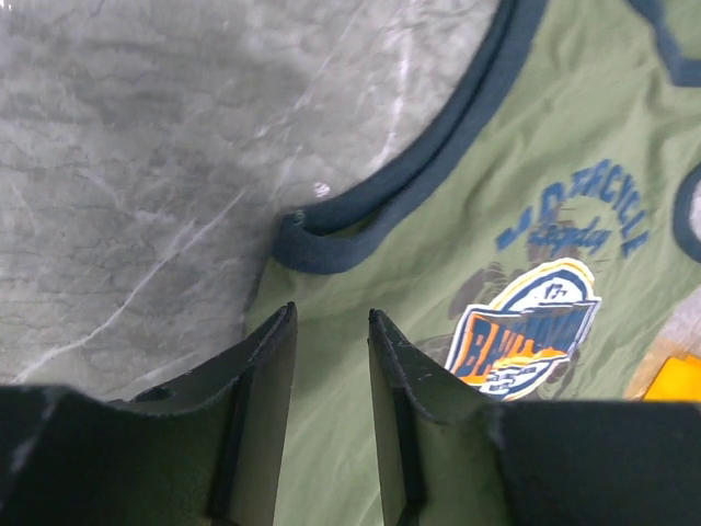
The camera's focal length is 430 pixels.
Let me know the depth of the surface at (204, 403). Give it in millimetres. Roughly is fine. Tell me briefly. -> It's about 68 mm away.
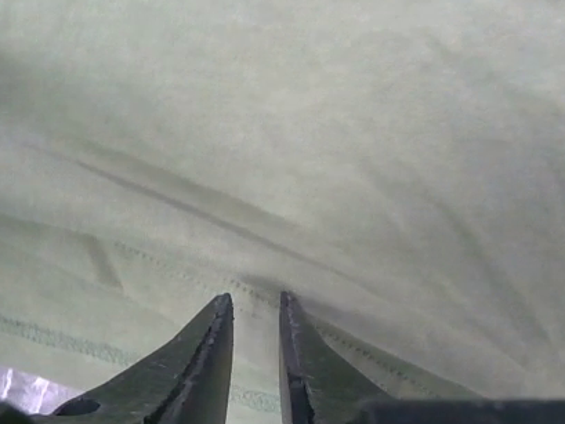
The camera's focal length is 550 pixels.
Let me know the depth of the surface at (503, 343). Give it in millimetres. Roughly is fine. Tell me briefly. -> It's about 165 mm away.
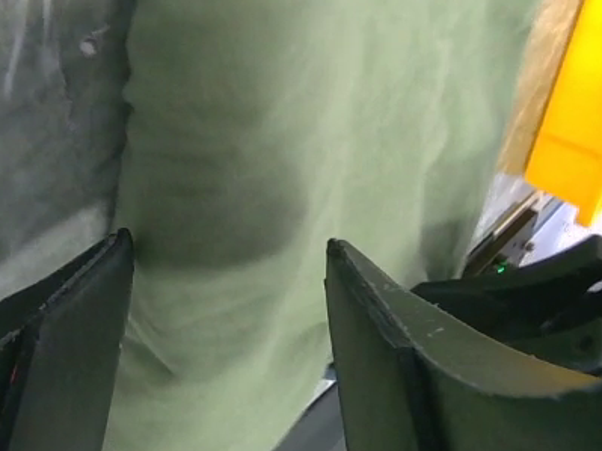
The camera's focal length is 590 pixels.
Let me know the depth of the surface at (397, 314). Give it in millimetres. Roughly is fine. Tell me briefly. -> It's about 98 mm away.
